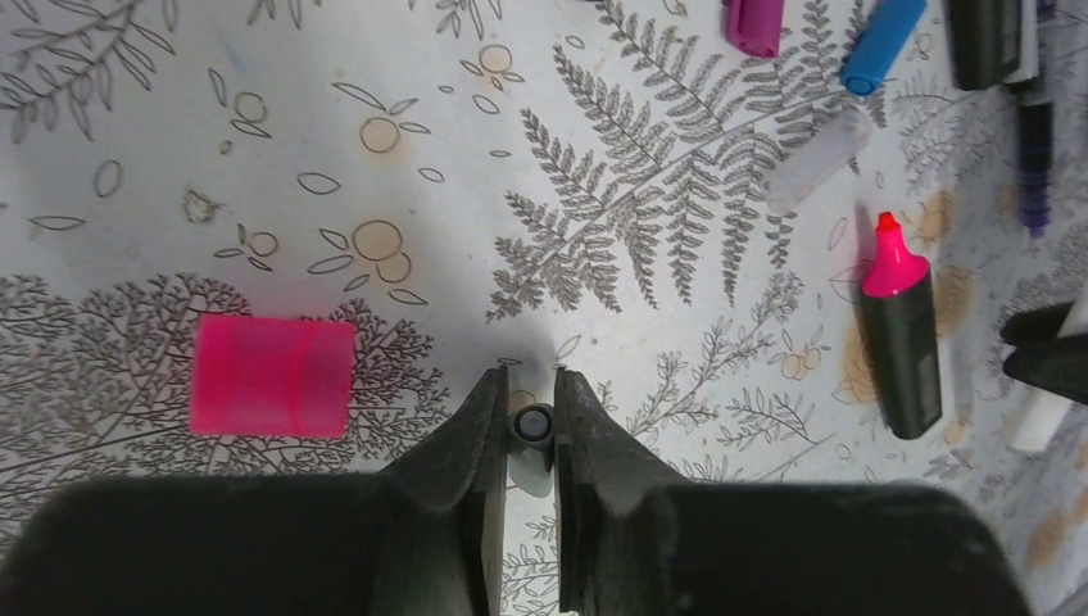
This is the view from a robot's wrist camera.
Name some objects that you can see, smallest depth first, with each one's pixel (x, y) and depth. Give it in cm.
- pink plastic cap: [253, 376], 11.4 cm
- blue marker cap: [874, 54], 17.4 cm
- translucent plastic cap: [784, 188], 17.6 cm
- black marker: [984, 35], 18.8 cm
- pink highlighter: [897, 306], 19.3 cm

